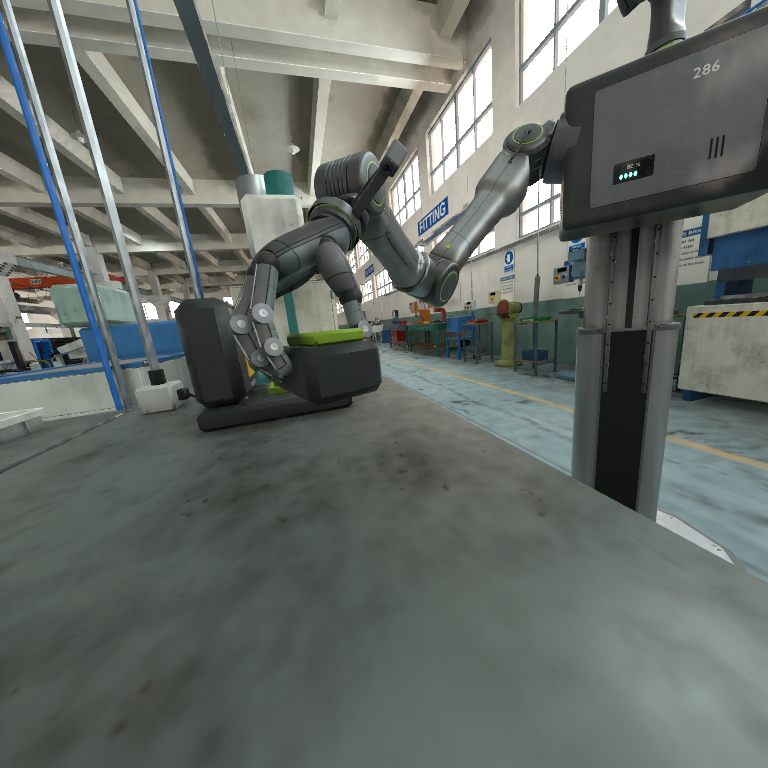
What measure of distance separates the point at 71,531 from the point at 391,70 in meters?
9.171

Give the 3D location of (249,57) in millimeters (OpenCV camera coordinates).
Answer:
(-2593, -6294, 5490)

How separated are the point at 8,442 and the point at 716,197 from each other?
156.5 centimetres

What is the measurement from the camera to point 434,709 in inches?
5.12

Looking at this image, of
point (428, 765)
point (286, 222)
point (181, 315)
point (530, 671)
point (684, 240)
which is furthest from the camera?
point (684, 240)

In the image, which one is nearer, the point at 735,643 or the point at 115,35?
the point at 735,643

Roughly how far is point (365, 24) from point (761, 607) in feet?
28.517

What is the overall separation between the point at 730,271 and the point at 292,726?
3.745m

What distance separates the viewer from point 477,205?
683 mm

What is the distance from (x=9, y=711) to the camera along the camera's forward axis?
0.146 metres

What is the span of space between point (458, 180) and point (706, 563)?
861.2cm

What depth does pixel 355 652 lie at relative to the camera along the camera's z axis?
0.156 meters

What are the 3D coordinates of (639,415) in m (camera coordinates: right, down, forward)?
(0.778, 0.096, 0.867)

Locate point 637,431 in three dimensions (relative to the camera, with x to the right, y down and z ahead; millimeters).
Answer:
(782, 147, 879)

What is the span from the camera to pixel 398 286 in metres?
0.575

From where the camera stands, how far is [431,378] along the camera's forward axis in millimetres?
4840

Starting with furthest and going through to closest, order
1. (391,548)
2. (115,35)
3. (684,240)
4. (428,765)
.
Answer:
(115,35)
(684,240)
(391,548)
(428,765)

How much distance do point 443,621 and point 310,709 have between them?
7.8 cm

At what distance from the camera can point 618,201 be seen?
0.632 meters

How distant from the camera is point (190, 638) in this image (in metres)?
0.172

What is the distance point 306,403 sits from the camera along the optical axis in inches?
23.05

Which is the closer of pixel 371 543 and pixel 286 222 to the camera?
pixel 371 543

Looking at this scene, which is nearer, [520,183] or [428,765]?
[428,765]
